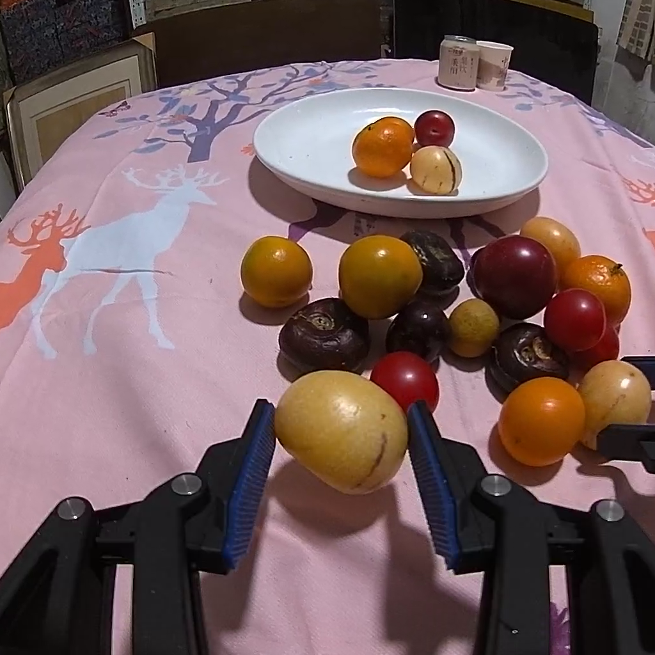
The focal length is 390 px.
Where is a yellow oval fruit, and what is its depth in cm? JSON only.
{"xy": [341, 432], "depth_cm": 10.5}
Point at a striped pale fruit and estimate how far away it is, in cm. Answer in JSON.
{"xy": [435, 169], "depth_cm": 26.5}
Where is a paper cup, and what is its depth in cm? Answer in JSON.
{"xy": [494, 64], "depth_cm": 52.3}
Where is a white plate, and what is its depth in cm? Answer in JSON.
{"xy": [301, 149], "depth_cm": 33.8}
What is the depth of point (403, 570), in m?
0.115
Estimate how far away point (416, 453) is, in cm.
10.4
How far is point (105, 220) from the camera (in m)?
0.274
